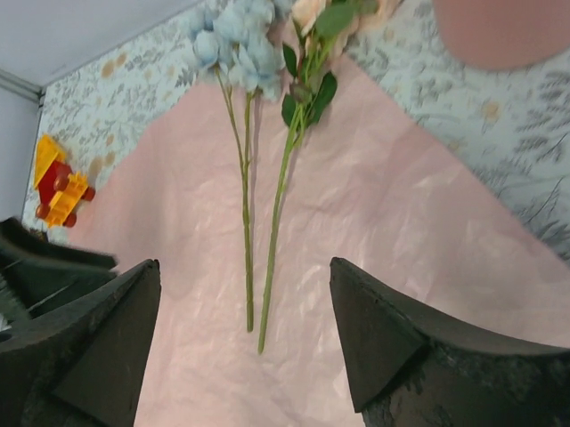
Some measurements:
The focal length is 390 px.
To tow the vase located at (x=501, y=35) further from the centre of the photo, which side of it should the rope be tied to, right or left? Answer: right
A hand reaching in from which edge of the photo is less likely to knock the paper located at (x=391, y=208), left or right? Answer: left
